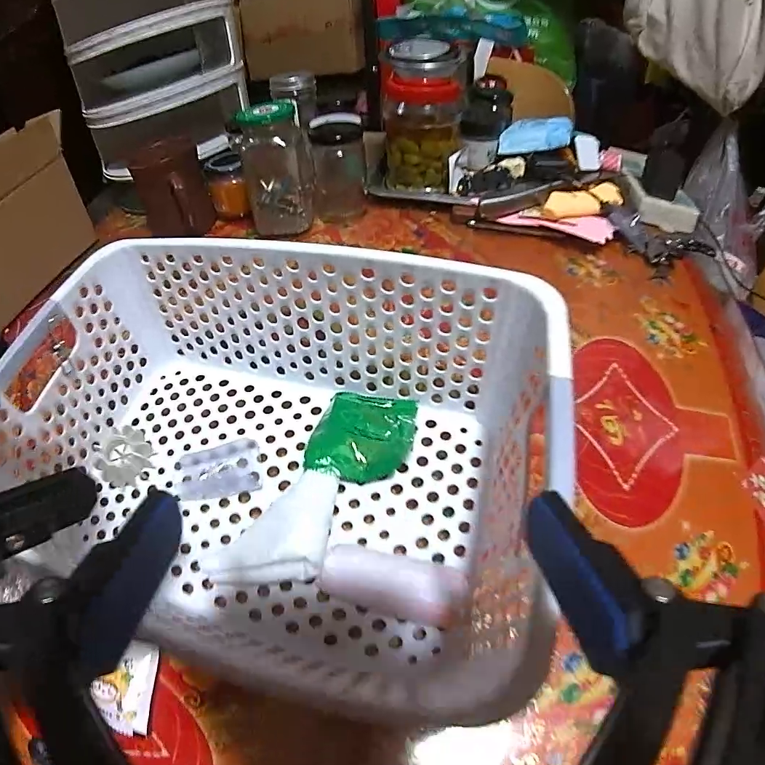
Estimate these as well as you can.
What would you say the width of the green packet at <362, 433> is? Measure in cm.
Around 6.5 centimeters, I'd say.
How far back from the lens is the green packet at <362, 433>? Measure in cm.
Estimated at 28.5 centimeters.
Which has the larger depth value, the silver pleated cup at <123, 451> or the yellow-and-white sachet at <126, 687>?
The silver pleated cup, I'd say.
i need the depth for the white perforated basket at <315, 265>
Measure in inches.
Maybe 10.1 inches.
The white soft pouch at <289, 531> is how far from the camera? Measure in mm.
229 millimeters.
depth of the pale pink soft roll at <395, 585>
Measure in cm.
About 21.0 centimeters from the camera.
